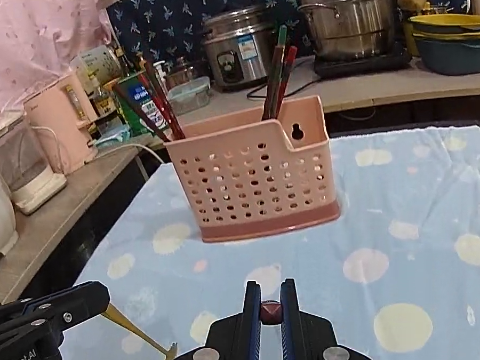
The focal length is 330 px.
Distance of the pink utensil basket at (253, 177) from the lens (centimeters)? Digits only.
37.7
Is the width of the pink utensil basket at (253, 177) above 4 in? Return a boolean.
True
